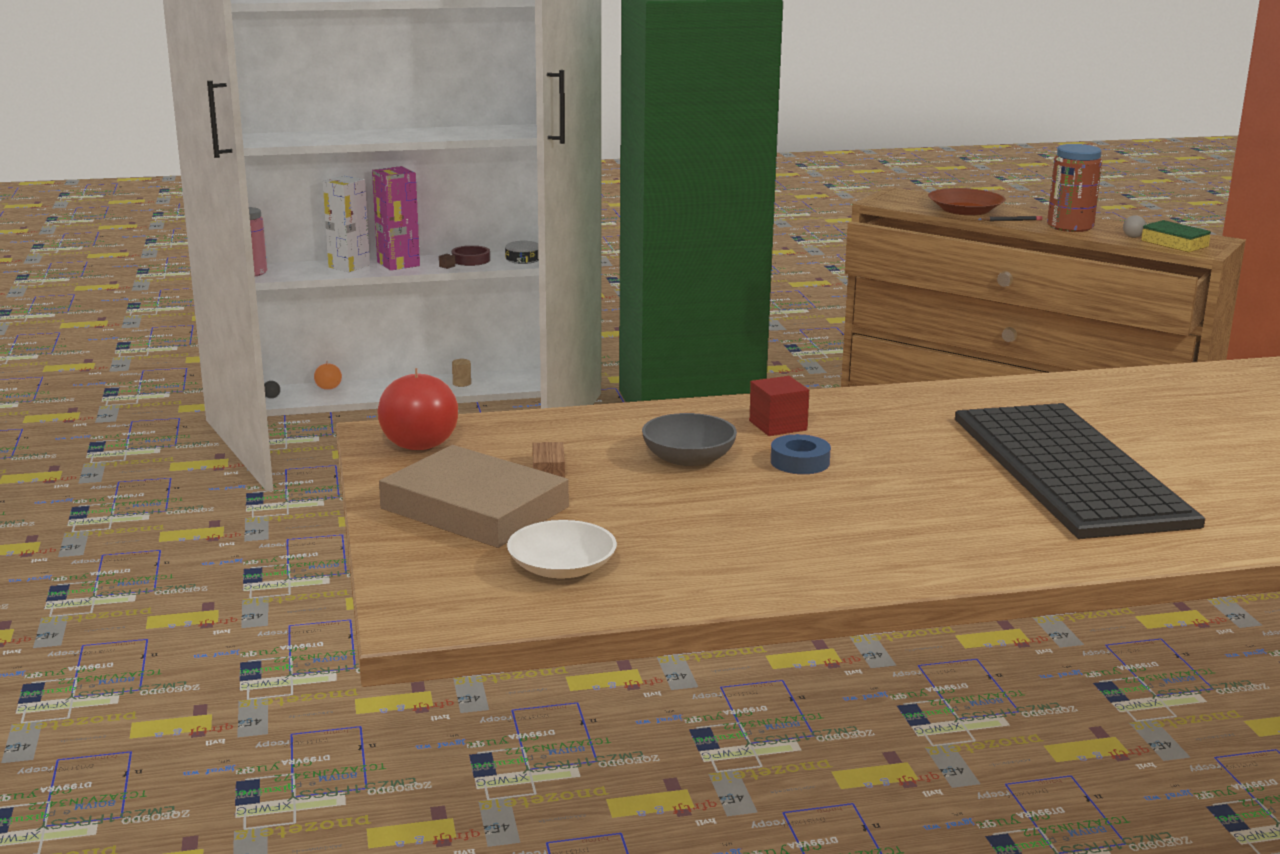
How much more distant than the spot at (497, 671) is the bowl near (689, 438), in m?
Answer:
0.37
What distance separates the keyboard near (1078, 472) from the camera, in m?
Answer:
1.56
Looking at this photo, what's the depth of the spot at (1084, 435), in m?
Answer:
1.65
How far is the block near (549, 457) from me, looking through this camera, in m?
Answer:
1.57
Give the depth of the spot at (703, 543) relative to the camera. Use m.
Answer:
1.44
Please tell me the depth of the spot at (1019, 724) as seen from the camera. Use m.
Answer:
2.44
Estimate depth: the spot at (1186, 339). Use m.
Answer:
2.71
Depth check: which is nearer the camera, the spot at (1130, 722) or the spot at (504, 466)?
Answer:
spot at (504, 466)
